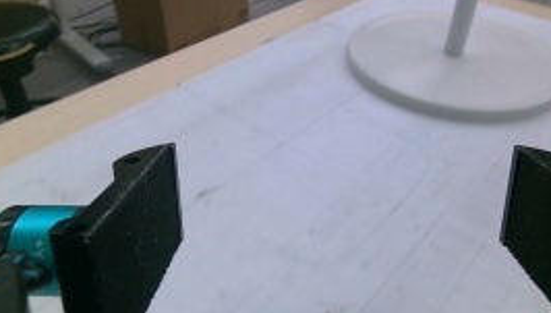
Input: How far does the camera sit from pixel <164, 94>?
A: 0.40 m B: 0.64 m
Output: A
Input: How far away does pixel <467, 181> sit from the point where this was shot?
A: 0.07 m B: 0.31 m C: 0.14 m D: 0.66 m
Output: B
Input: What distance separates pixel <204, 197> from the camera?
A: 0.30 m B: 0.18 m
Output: A
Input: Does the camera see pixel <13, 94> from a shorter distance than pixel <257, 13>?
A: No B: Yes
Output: B
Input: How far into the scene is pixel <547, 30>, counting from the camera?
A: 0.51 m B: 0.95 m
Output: A
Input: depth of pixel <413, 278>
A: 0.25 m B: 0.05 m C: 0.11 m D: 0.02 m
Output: A
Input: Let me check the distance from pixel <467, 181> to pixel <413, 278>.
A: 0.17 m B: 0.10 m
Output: B
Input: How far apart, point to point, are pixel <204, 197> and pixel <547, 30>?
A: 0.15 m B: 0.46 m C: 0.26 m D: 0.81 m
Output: B
